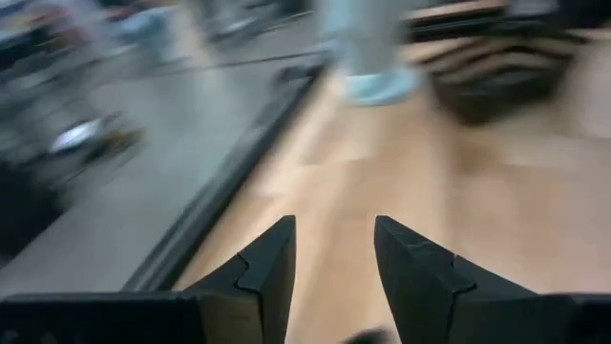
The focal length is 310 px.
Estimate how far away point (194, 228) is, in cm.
33.7
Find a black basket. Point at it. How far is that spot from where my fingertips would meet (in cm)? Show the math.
Where the fingertips would meet: pixel (336, 228), depth ≈ 11.0 cm
Black basket: pixel (520, 48), depth ≈ 38.8 cm
Ahead = object depth - fingertip depth = 38.8 - 11.0 = 27.8 cm
Right of the fingertips ≈ 26.0 cm
Down from the fingertips ≈ -17.9 cm
Straight-line distance = √(ahead² + right² + down²) = √(27.8² + 26.0² + (-17.9)²) = 42.1 cm
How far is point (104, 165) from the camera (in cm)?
240.5
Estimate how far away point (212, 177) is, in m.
1.923
